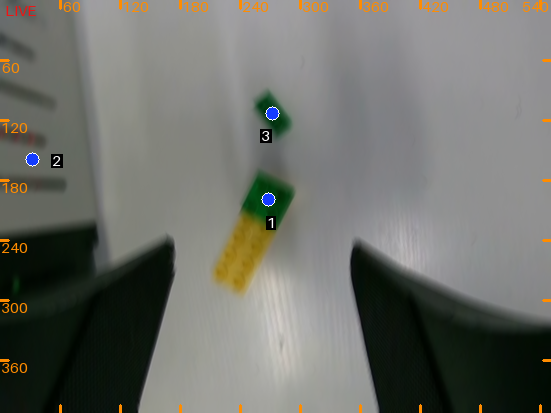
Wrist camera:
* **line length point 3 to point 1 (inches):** 2.8
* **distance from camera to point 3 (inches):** 10.6
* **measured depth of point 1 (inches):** 9.9
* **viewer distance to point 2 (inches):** 9.0
